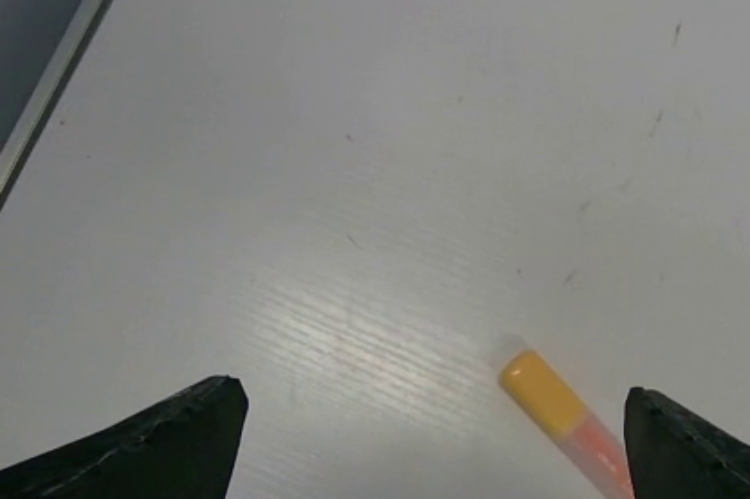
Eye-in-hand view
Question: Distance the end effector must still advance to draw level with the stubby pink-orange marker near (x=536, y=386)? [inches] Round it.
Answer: ~5 inches

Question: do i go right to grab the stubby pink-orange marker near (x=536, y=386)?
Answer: Yes

